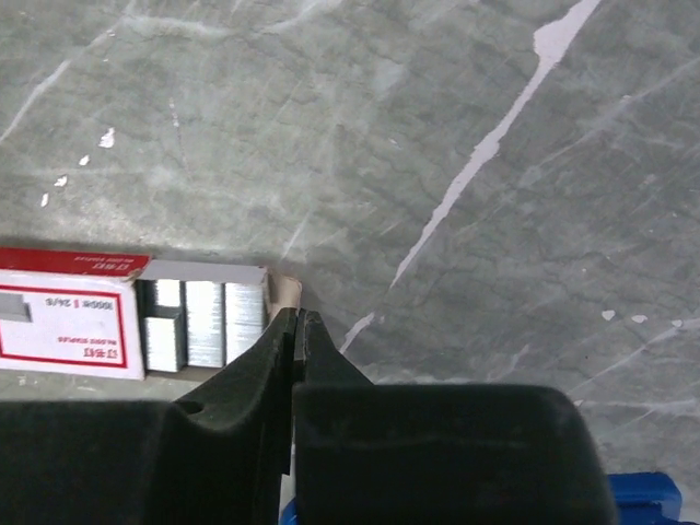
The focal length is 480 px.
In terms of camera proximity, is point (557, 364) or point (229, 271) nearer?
point (229, 271)

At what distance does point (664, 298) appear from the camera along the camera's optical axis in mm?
166

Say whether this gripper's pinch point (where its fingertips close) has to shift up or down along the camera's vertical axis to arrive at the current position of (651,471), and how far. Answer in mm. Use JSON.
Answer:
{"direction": "down", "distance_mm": 63}

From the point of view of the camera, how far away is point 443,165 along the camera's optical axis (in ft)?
0.487

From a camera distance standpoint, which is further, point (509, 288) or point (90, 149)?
point (509, 288)

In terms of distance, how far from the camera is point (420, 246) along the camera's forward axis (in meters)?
0.157

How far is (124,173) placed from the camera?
5.69 inches

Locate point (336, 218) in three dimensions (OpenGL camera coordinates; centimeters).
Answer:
(-0.5, 1.4, -15.2)

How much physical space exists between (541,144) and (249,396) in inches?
4.62

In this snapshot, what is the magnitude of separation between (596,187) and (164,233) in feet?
0.454

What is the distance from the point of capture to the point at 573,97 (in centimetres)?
14.3

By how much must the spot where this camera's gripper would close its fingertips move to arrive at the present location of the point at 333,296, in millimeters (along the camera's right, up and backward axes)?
(10, 6, -13)

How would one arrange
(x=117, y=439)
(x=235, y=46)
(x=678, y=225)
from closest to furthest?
1. (x=117, y=439)
2. (x=235, y=46)
3. (x=678, y=225)

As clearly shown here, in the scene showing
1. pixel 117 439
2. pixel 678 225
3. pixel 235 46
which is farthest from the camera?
pixel 678 225

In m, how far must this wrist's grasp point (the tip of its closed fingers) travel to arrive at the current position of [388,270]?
0.034

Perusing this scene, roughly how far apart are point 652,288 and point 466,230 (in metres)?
0.067

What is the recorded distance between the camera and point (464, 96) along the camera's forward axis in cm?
14.2

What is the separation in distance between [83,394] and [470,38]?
0.179m

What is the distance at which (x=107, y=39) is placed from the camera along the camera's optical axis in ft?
0.433

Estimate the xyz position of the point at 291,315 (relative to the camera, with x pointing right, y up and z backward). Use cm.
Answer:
(-1.7, -1.5, -13.6)

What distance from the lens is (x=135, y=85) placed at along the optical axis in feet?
0.448

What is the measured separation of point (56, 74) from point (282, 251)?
86mm

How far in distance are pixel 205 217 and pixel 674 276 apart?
6.14 inches

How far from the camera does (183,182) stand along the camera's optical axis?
0.480ft

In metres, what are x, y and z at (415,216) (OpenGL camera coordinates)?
(0.020, 0.015, -0.153)

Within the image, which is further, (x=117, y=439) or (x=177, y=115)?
(x=177, y=115)

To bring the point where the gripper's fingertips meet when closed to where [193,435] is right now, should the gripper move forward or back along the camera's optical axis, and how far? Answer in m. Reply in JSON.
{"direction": "back", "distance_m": 0.108}
